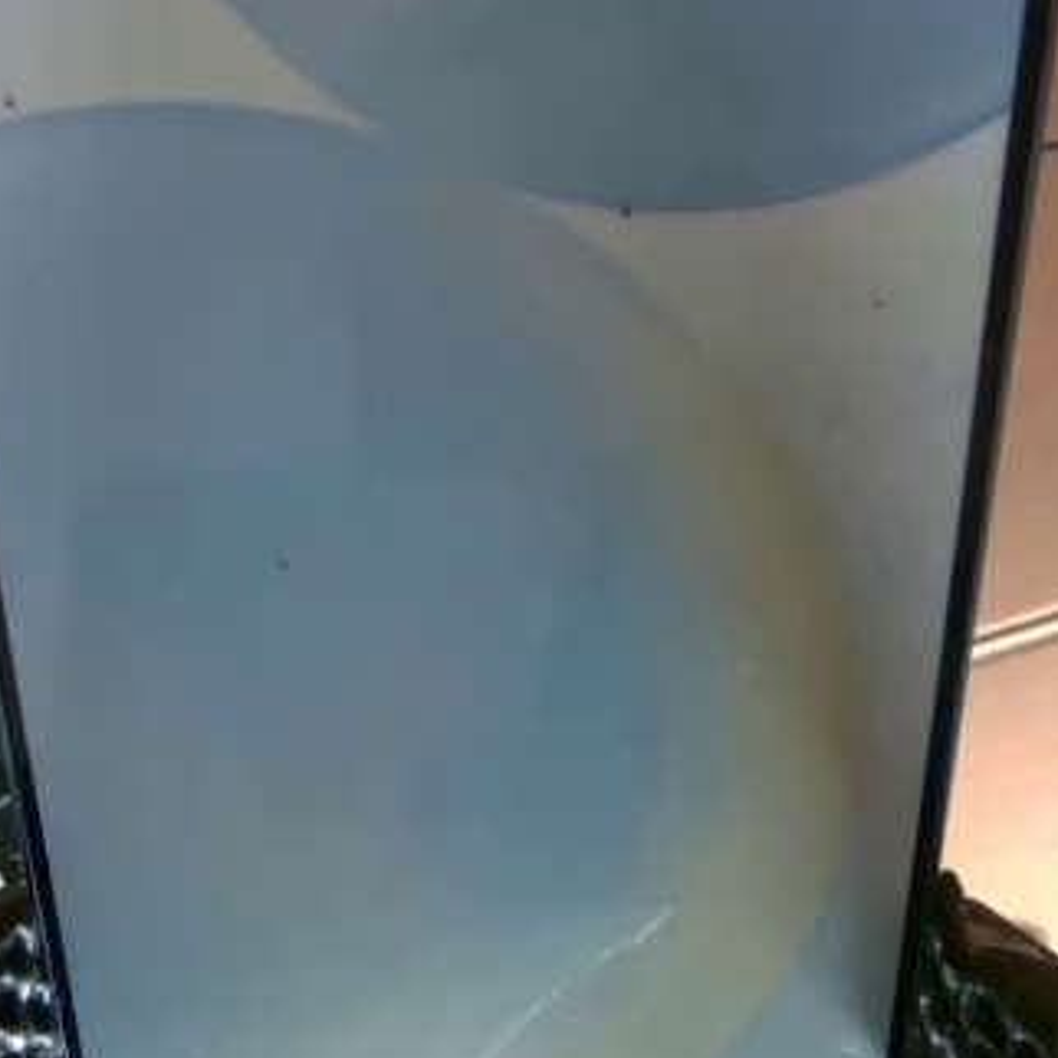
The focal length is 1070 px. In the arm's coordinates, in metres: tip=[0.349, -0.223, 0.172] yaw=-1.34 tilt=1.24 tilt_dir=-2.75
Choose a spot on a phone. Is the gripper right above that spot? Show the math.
Phone: pixel (474, 277)
Where the gripper would land: (492, 941)
Gap right in the picture ≈ 0.022 m
Gap up in the picture ≈ 0.019 m
Picture right, in the arm's axes = (cos(yaw), sin(yaw)) = (cos(-1.34), sin(-1.34)) = (0.229, -0.973)
Picture up, in the arm's axes = (-sin(yaw), cos(yaw)) = (0.973, 0.229)
Move = gap right × picture right + gap up × picture up = 0.022 × (0.229, -0.973) + 0.019 × (0.973, 0.229) = (0.024, -0.017) m
New position = tip + move = (0.349, -0.223) + (0.024, -0.017) = (0.373, -0.240) m
Distance to move = √(0.024² + (-0.017)²) = 0.029 m
Lined up (within 0.02 m)? 0.029 ≥ 0.02, so no
